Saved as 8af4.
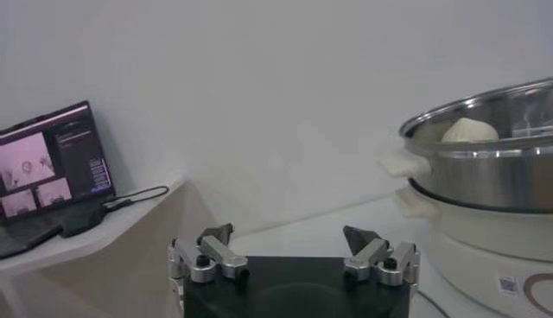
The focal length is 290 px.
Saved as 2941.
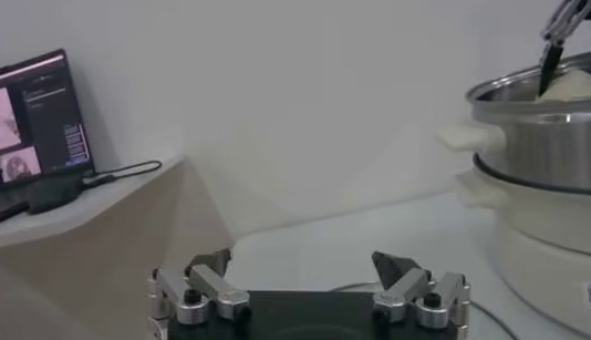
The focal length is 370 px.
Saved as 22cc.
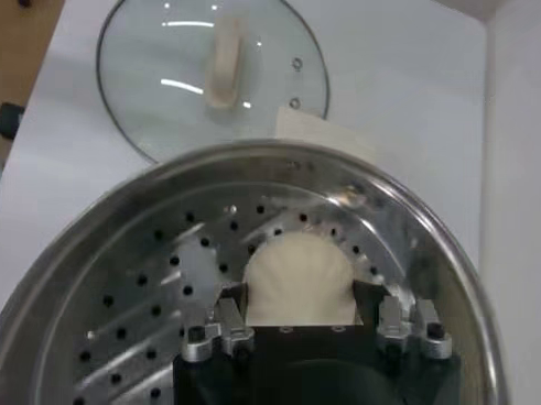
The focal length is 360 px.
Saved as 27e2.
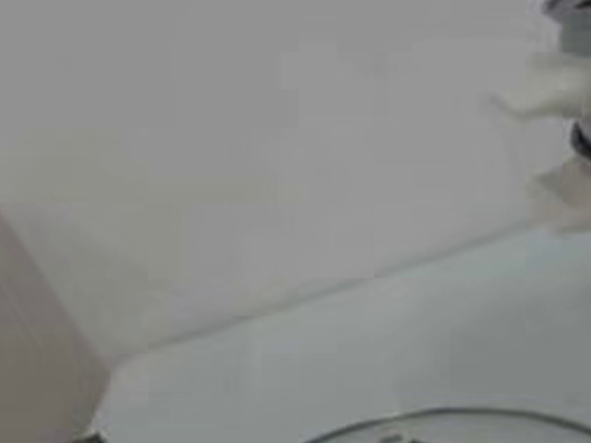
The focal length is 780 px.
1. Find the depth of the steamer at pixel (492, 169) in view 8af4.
roughly 27.8 cm
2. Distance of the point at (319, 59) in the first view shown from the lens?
roughly 65.5 cm
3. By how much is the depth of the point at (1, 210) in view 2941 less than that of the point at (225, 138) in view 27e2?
18.8 cm
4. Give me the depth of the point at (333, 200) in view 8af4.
roughly 72.8 cm
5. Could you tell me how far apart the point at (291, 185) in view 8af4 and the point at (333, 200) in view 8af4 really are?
roughly 11.4 cm
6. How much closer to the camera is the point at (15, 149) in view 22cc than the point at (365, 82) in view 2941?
27.5 cm
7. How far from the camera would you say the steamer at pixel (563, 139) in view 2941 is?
roughly 28.6 cm
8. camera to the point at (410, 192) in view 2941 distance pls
roughly 71.2 cm
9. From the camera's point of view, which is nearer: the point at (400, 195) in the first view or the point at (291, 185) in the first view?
the point at (400, 195) in the first view
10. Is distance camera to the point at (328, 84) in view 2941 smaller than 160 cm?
yes
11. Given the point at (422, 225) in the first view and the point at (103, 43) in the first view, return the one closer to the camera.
the point at (422, 225) in the first view
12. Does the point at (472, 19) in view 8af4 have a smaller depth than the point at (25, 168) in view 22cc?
no
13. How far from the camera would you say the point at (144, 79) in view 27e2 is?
roughly 71.1 cm
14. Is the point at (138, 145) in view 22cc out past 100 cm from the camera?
no
